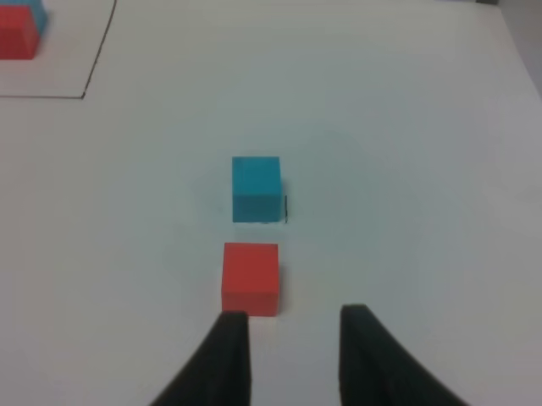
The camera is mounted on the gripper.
[request] Locate a blue cube and estimate the distance from the camera (millimeters).
[reply] (255, 188), 416 mm
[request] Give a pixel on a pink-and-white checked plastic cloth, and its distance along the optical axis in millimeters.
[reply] This photo doesn't show any pink-and-white checked plastic cloth.
[request] Straight-line distance, point (340, 250) to point (467, 98)?
[reply] 254 mm
